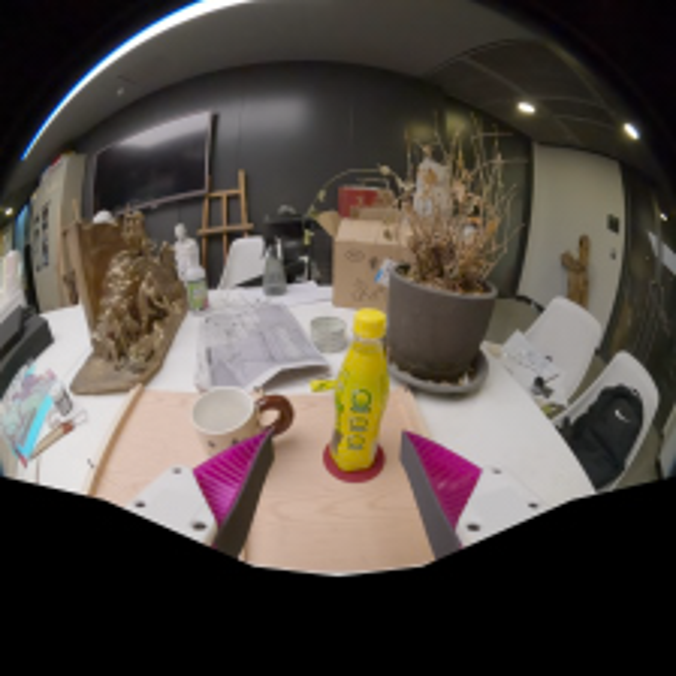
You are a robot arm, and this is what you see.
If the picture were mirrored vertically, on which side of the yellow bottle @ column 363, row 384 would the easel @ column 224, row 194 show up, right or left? left
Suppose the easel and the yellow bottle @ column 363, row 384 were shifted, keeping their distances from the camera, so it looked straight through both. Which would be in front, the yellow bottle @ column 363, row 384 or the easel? the yellow bottle
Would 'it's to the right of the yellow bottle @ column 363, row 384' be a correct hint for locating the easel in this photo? no
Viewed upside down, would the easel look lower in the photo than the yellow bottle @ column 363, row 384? yes
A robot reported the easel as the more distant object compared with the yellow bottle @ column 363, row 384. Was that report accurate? yes
